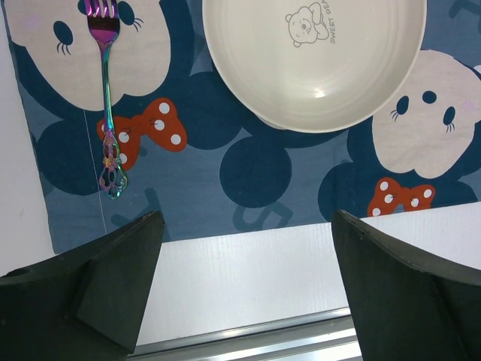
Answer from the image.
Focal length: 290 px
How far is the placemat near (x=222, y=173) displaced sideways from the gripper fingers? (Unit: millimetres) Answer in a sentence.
The left/right displacement of the placemat near (x=222, y=173) relative to the tool tip is 23 mm left.
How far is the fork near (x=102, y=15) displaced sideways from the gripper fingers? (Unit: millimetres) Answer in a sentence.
The left/right displacement of the fork near (x=102, y=15) relative to the tool tip is 124 mm left.
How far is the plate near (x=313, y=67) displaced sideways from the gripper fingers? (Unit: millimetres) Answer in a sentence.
The left/right displacement of the plate near (x=313, y=67) relative to the tool tip is 63 mm right.
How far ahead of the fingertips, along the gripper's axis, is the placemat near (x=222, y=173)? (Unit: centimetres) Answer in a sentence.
The remaining forward travel before the fingers are even with the placemat near (x=222, y=173) is 11.0 cm.
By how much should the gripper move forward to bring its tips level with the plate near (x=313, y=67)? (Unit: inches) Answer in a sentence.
The approach depth from the fingertips to the plate near (x=313, y=67) is about 7.2 in.
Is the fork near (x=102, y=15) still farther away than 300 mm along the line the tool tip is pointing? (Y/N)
N
